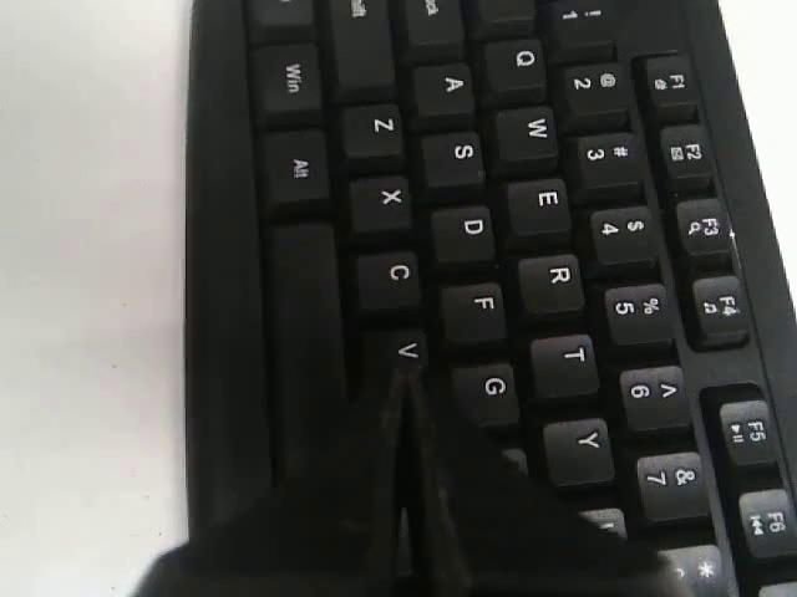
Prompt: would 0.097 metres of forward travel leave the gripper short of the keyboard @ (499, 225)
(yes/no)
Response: No

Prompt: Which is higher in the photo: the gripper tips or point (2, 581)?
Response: The gripper tips

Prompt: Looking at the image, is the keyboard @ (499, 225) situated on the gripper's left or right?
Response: right

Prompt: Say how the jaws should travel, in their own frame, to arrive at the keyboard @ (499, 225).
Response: Right 0.024 metres, up 0.033 metres, forward 0.043 metres

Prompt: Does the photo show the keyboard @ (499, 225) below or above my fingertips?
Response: Above

